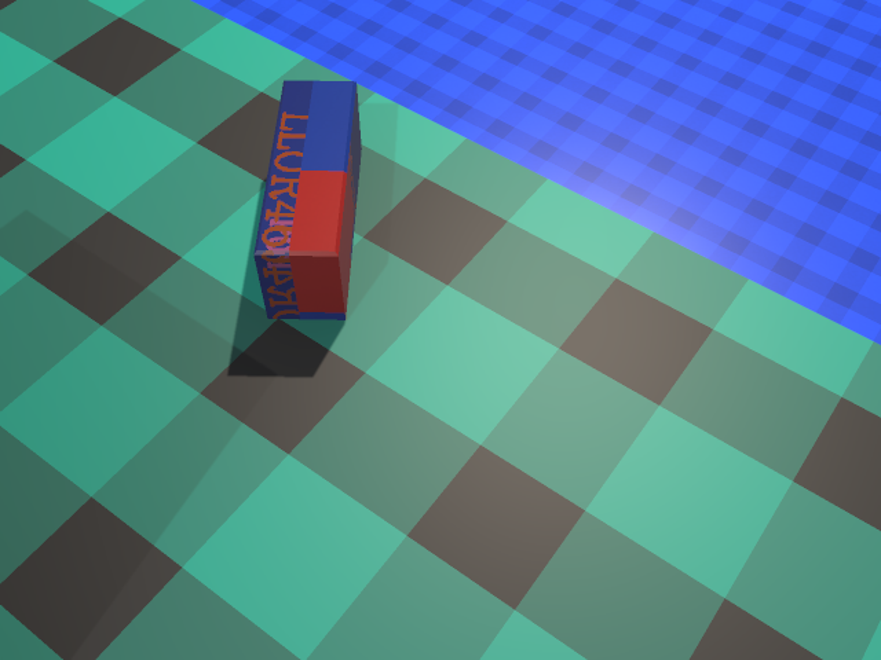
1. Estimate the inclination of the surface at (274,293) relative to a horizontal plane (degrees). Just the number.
90
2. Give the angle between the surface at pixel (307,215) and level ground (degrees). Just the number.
0
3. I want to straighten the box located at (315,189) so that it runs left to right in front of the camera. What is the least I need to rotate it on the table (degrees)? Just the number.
89
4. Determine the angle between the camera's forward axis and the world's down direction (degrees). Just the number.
37
